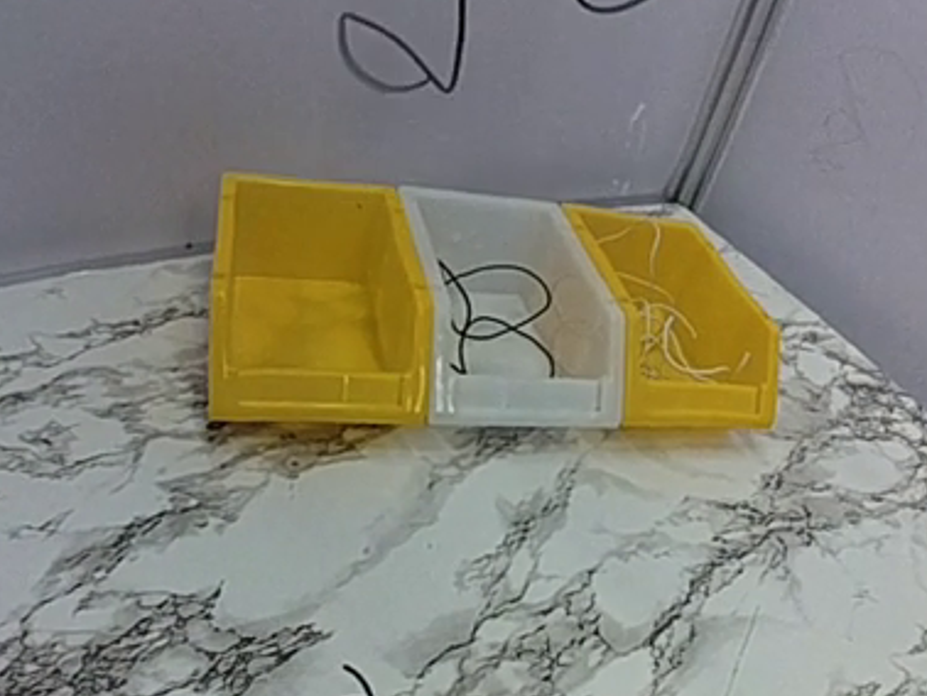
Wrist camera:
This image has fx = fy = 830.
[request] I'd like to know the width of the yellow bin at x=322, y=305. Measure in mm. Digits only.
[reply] 119
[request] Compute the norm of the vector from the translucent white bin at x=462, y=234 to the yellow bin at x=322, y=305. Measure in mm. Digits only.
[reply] 110
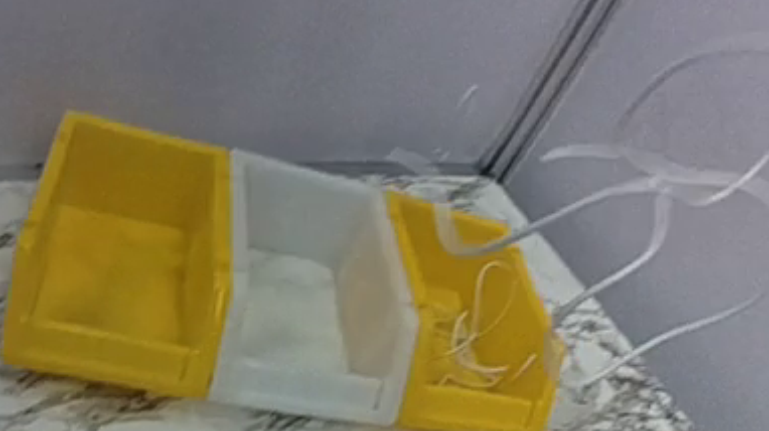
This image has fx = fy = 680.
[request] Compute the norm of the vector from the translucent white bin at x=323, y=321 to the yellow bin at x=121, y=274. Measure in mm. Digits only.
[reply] 150
